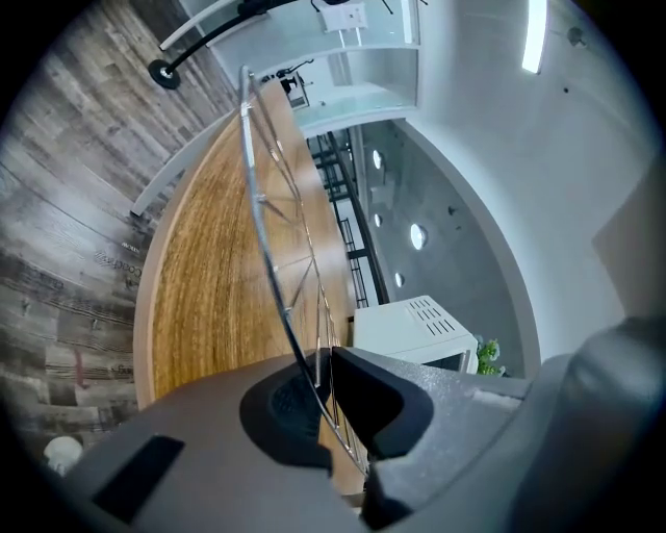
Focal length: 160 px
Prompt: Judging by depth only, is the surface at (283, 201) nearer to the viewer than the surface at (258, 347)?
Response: no

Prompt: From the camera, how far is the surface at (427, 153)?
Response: The picture puts the surface at (427, 153) at a depth of 1.726 meters.

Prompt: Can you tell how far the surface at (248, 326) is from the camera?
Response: Relative to the camera, the surface at (248, 326) sits at a depth of 0.085 meters.

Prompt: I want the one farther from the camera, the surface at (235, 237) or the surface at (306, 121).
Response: Comparing how far the surface at (235, 237) and the surface at (306, 121) are from the camera, the farther is the surface at (306, 121).

